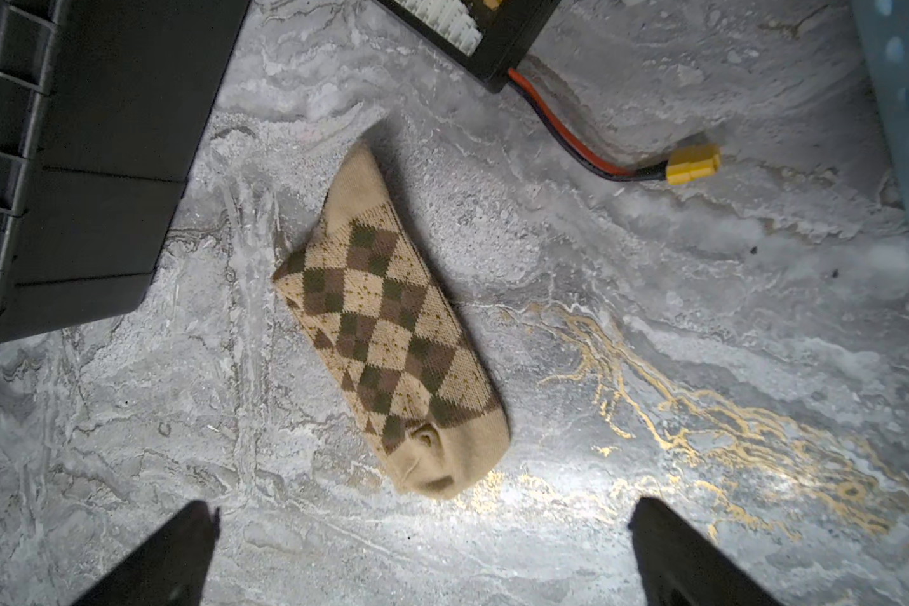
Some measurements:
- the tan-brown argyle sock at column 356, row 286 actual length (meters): 0.151
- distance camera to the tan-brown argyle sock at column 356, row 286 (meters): 0.234
